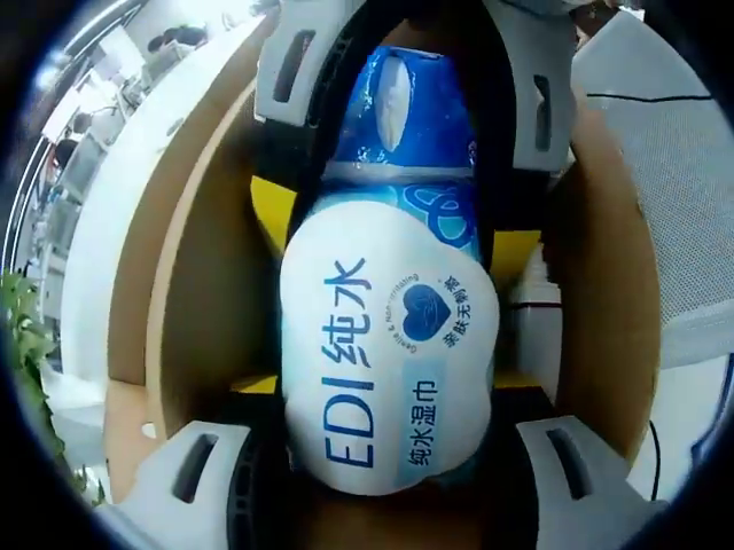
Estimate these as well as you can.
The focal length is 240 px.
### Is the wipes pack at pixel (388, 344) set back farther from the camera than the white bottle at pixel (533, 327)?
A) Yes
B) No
B

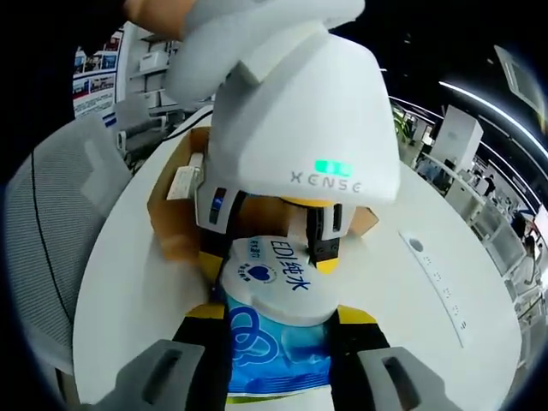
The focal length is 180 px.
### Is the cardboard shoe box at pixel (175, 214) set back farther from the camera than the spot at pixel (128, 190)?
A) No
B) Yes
A

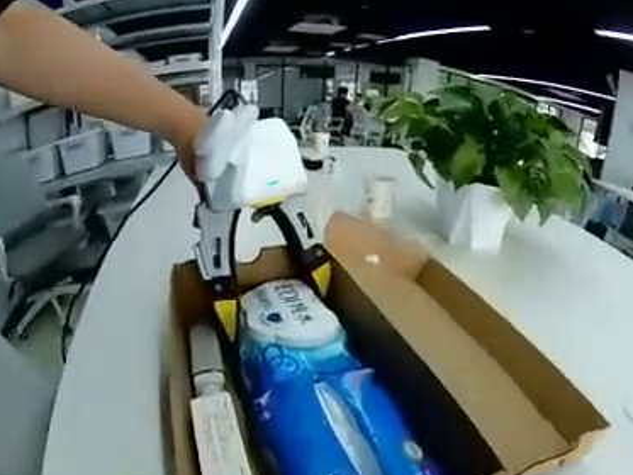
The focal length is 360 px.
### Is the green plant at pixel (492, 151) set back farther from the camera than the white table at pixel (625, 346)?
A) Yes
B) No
A

